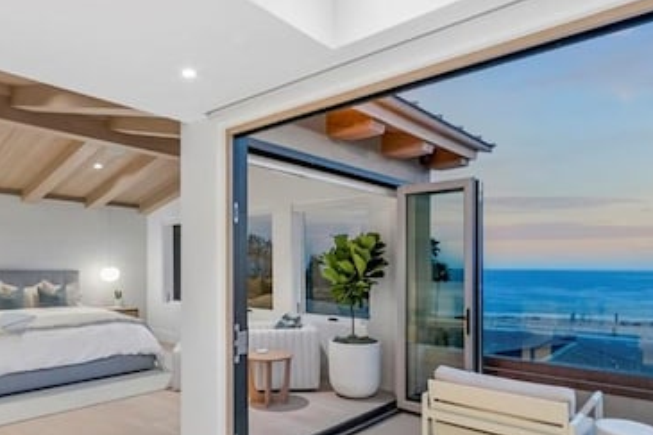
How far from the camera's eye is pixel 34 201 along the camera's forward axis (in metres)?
7.25

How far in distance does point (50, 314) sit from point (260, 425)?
3449 millimetres

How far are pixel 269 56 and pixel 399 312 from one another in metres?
3.25

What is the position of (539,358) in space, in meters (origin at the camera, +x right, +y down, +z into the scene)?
(2.00, 1.36, 4.46)

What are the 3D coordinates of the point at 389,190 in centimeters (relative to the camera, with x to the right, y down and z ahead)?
(64, -26, 504)

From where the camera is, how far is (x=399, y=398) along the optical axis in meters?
4.52

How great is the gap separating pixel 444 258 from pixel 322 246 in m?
1.96

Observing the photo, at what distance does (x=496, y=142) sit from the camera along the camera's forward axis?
16.7ft

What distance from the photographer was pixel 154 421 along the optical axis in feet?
13.1

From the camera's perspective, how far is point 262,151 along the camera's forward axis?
3273 millimetres

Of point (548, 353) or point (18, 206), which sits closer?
point (548, 353)

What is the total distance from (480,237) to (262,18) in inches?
125

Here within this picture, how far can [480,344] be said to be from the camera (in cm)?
423

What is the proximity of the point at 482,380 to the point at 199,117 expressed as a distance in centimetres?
241

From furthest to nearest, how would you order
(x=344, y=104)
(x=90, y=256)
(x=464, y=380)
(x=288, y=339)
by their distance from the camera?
(x=90, y=256), (x=288, y=339), (x=464, y=380), (x=344, y=104)

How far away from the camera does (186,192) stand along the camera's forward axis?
3020 millimetres

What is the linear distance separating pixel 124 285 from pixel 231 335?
251 inches

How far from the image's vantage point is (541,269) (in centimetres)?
485

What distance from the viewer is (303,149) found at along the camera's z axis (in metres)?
3.67

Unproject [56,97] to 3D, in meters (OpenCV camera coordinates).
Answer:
(-2.29, -0.99, 3.91)

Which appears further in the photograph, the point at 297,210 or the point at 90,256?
the point at 90,256

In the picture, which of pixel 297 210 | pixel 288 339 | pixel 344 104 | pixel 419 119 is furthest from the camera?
pixel 297 210

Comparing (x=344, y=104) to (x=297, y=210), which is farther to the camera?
(x=297, y=210)
